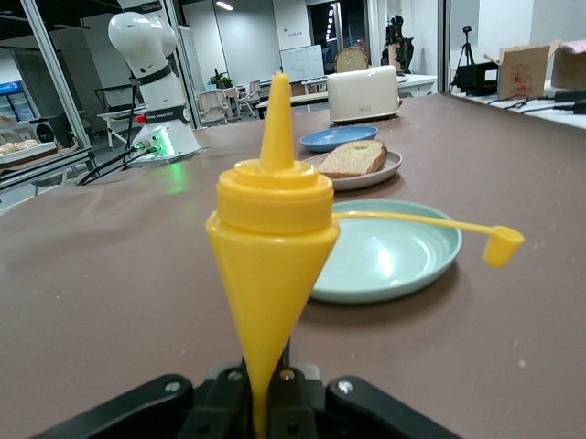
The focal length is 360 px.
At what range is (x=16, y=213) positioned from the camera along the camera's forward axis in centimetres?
76.6

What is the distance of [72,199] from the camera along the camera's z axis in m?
0.803

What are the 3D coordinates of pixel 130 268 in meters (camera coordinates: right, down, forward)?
(-0.204, 0.059, 0.436)

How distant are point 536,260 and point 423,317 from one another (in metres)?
0.135

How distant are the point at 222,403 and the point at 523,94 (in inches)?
56.36

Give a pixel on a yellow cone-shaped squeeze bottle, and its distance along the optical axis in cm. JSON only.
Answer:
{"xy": [272, 265], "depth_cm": 10.4}

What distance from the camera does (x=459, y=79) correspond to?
150.6 cm

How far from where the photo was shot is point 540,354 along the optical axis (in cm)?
22.9

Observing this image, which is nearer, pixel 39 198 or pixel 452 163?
pixel 452 163

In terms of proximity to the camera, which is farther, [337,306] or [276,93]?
[337,306]

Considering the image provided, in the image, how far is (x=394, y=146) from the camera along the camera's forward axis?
809 millimetres

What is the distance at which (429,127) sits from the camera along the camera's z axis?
942 mm

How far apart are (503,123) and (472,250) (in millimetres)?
668

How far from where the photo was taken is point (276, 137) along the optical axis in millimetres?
101

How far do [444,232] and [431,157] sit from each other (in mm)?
358

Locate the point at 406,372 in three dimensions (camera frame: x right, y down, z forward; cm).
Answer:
(7.3, 10.0, 23.2)

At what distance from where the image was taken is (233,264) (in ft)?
0.350

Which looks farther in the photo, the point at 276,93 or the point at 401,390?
the point at 401,390
